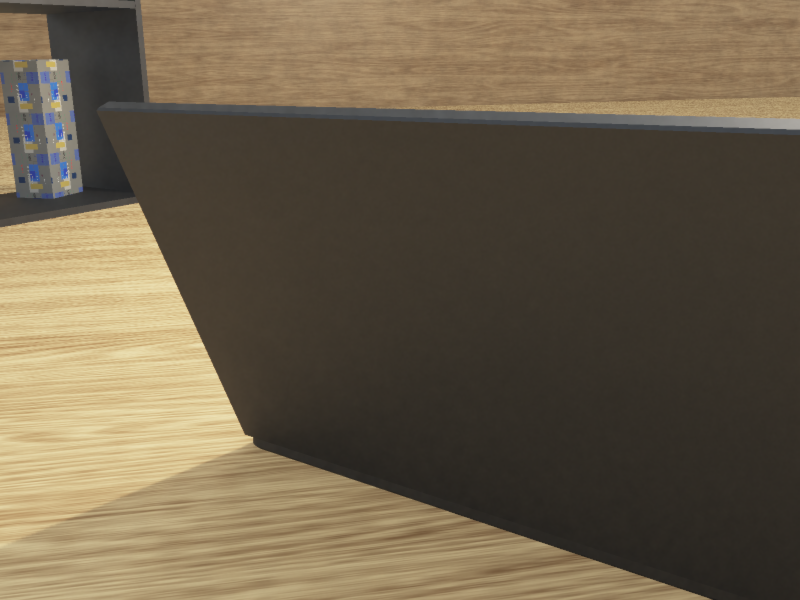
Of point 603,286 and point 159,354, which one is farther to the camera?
point 159,354

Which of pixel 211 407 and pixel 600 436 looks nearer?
pixel 600 436

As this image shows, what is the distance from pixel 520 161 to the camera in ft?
0.875

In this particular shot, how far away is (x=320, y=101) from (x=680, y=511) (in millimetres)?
3544

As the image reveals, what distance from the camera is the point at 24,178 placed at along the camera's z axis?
1.310 m

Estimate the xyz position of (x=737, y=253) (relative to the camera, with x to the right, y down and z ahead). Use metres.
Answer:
(0.095, -0.013, 0.244)

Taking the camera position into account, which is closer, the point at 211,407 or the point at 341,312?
the point at 341,312

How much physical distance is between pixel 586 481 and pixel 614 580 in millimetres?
48

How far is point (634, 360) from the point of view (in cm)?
28.9

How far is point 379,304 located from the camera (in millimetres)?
347

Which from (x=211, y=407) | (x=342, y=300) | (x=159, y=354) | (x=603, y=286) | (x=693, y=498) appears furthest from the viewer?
(x=159, y=354)

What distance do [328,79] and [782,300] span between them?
359.9 cm

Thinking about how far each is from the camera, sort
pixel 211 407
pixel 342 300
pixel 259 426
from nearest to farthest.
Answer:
pixel 342 300
pixel 259 426
pixel 211 407

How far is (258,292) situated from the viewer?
1.277 feet

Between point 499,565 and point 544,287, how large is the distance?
13.9 centimetres

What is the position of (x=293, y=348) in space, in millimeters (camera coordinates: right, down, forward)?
(-49, 23, 401)

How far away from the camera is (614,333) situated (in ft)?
0.942

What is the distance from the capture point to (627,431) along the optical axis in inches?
12.26

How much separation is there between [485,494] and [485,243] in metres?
0.140

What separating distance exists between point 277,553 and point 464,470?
90 mm

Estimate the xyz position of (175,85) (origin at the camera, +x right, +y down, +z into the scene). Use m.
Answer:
(-0.932, -0.891, 3.583)

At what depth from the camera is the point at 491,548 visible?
0.379 m

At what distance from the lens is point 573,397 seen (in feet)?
1.038
